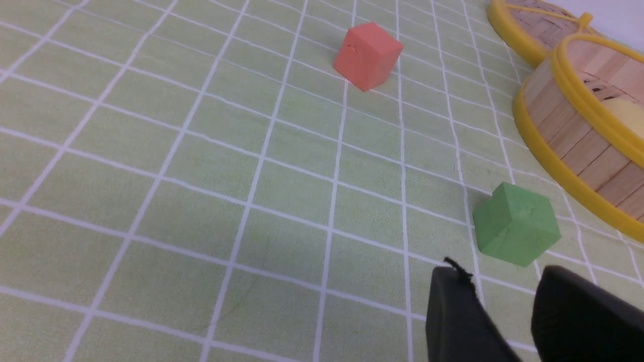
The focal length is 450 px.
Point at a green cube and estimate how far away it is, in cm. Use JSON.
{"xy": [517, 224], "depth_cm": 27.3}
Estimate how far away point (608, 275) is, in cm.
32.4
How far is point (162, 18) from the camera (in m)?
0.33
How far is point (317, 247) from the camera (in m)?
0.25
